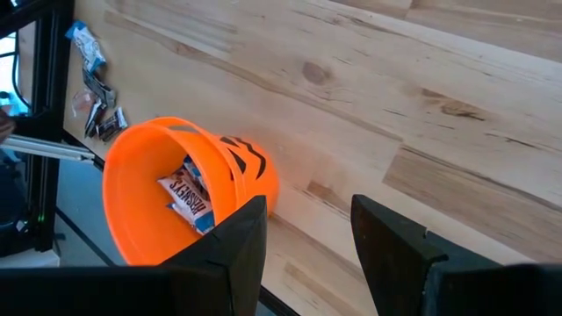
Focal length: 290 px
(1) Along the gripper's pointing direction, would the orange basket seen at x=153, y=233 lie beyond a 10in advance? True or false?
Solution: false
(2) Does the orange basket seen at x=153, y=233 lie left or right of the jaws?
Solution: left
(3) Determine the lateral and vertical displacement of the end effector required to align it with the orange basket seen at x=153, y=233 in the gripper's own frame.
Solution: left by 5.9in, down by 4.8in
